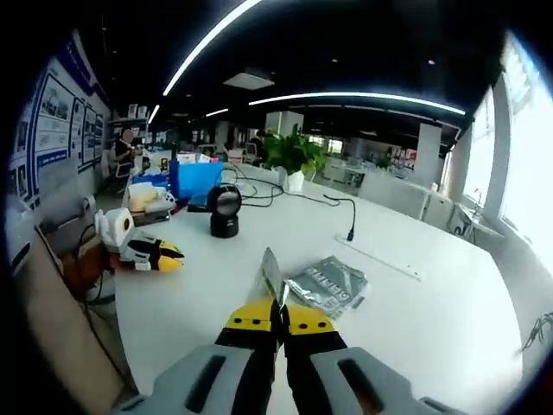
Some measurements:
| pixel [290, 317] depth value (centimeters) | 8.6 |
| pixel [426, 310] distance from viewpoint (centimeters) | 25.5 |
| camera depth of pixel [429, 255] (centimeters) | 46.6 |
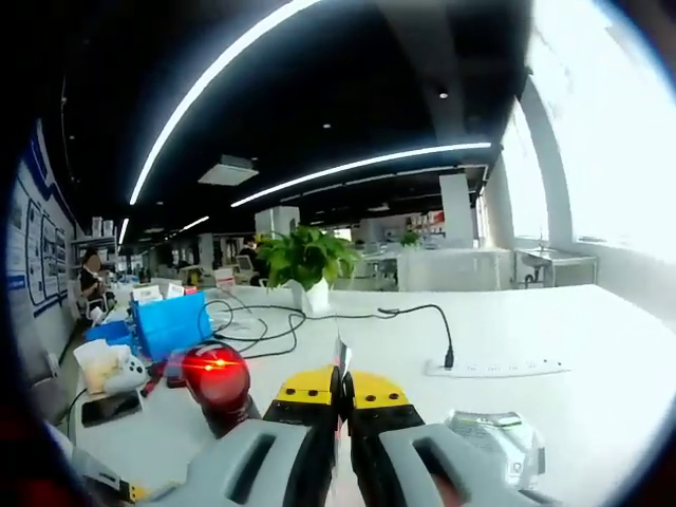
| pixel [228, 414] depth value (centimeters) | 19.8 |
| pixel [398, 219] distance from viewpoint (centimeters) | 515.8 |
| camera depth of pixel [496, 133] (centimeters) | 270.6 |
